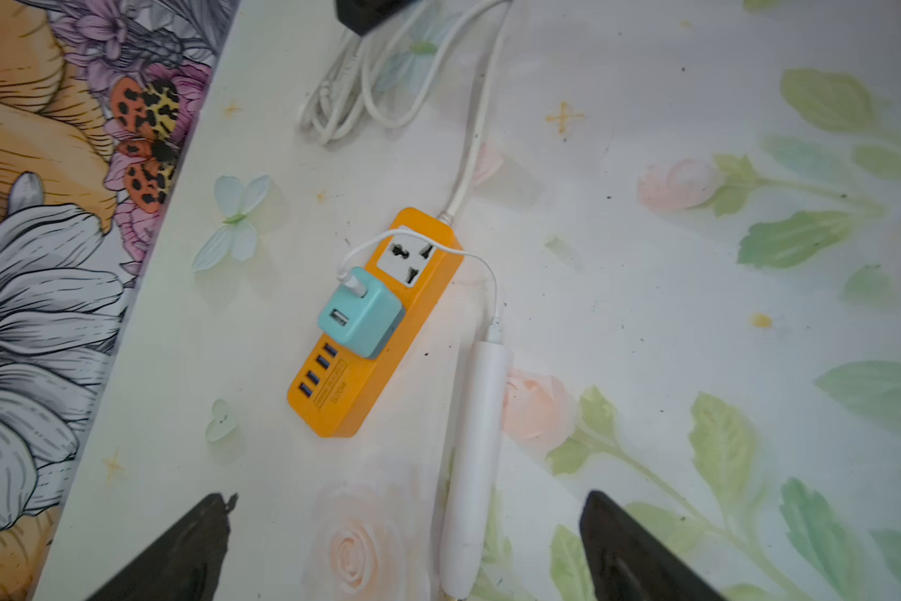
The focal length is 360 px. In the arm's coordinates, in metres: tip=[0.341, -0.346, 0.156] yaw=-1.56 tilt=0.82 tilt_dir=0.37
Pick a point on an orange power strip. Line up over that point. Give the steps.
Orange power strip: pixel (339, 383)
Spot straight below the gripper: (490, 464)
Error right in the image ≈ -0.096 m
Error up in the image ≈ 0.047 m
Image right, in the arm's axes = (cos(yaw), sin(yaw)) = (cos(-1.56), sin(-1.56)) = (0.011, -1.000)
Image up, in the arm's axes = (-sin(yaw), cos(yaw)) = (1.000, 0.011)
Move = error right × image right + error up × image up = -0.096 × (0.011, -1.000) + 0.047 × (1.000, 0.011) = (0.046, 0.097) m
New position = tip + move = (0.341, -0.346) + (0.046, 0.097) = (0.387, -0.249) m
Length of the move = √(0.046² + 0.097²) = 0.107 m
Lined up before moving (within 0.02 m)? 0.107 ≥ 0.02, so no
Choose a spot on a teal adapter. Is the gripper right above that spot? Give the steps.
Teal adapter: pixel (357, 320)
Spot straight below the gripper: (490, 464)
Error right in the image ≈ -0.060 m
Error up in the image ≈ 0.075 m
Image right, in the arm's axes = (cos(yaw), sin(yaw)) = (cos(-1.56), sin(-1.56)) = (0.011, -1.000)
Image up, in the arm's axes = (-sin(yaw), cos(yaw)) = (1.000, 0.011)
Move = error right × image right + error up × image up = -0.060 × (0.011, -1.000) + 0.075 × (1.000, 0.011) = (0.074, 0.061) m
New position = tip + move = (0.341, -0.346) + (0.074, 0.061) = (0.415, -0.285) m
Length of the move = √(0.074² + 0.061²) = 0.096 m
Lined up (within 0.02 m)? 0.096 ≥ 0.02, so no
